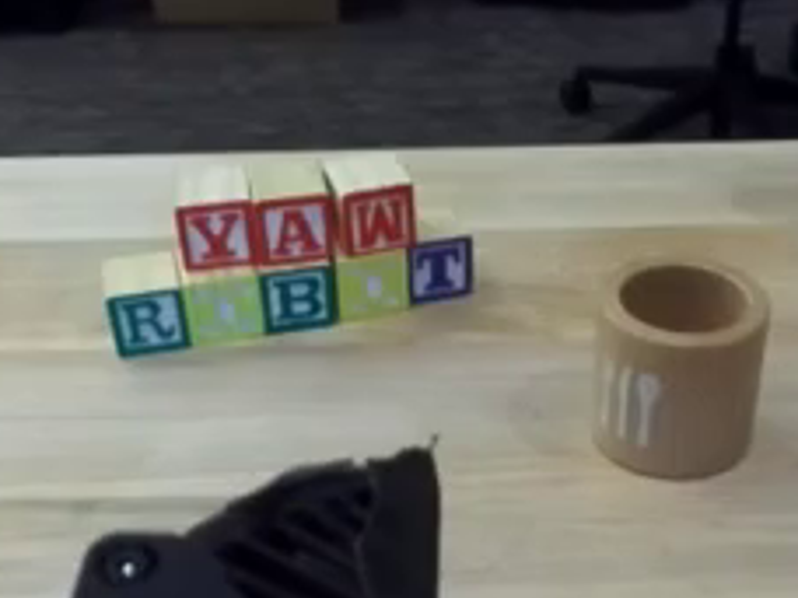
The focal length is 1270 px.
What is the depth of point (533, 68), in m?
2.987
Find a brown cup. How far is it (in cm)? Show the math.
Pixel: (687, 305)
Opposite edges: (661, 473), (691, 262)
Size in pixels = √((691 − 661)² + (473 − 262)²) = 213 px
True size ≈ 7.7 cm
Depth = focal length × true size / size in pixels = 1270 × 7.7 / 213 = 45.9 cm
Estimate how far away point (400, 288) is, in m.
0.532
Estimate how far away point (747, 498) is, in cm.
44.1
